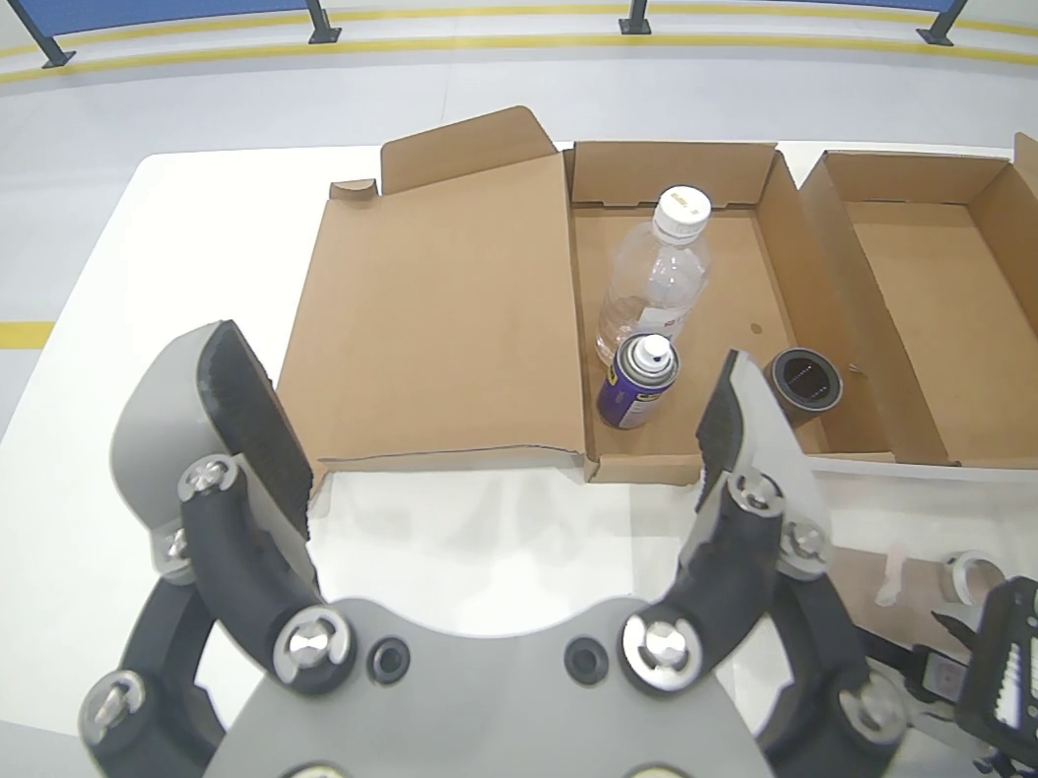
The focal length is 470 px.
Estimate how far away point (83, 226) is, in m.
1.653
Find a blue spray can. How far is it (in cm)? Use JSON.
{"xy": [639, 377], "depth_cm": 31.5}
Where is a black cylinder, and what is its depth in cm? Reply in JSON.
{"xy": [806, 377], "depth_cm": 35.0}
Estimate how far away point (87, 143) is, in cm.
190.6
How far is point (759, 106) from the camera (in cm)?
185.2
